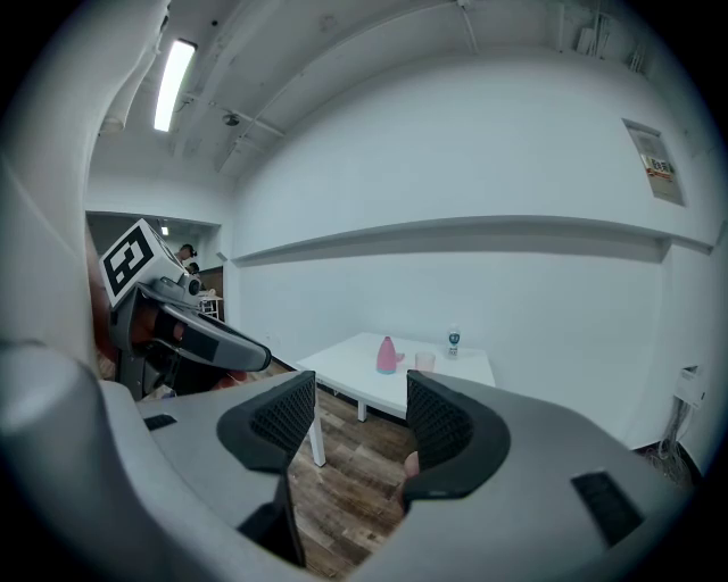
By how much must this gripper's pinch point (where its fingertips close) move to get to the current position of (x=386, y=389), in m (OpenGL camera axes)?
(0.091, -0.301, -0.452)

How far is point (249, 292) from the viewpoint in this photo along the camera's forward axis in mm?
2461

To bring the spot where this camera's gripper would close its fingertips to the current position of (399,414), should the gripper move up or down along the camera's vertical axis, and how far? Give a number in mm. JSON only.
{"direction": "down", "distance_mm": 349}

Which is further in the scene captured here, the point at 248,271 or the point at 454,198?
the point at 248,271

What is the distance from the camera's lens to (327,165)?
50.39 inches

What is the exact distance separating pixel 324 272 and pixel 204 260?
4.320 m

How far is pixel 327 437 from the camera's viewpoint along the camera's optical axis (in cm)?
103.6

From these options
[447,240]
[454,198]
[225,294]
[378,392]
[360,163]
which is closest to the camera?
[378,392]

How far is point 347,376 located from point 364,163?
1328 mm

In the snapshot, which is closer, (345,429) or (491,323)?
(491,323)

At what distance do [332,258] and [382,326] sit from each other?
0.707 meters

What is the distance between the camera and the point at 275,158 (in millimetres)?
1774

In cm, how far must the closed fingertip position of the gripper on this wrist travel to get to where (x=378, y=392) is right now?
53.3

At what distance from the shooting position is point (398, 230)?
1.106m

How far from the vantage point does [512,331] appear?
76.3cm

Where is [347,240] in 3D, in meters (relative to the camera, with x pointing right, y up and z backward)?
(-0.119, 0.394, -1.365)

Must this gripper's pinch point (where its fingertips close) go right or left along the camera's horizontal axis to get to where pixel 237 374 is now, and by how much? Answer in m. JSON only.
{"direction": "left", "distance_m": 0.127}

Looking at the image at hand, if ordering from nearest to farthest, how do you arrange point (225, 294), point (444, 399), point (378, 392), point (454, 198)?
1. point (444, 399)
2. point (378, 392)
3. point (454, 198)
4. point (225, 294)

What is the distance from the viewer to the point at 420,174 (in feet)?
2.882

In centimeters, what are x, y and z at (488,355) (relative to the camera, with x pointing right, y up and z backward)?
(72.7, -38.1, -83.2)

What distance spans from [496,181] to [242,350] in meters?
1.121

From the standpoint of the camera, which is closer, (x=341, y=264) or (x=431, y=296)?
(x=431, y=296)

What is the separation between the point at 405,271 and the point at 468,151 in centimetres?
81.1

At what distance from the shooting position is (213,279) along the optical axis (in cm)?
338.3

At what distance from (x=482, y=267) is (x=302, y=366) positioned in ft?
3.472

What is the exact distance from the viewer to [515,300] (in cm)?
75.5

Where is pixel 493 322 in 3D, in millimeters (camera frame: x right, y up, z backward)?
(730, -185, -824)
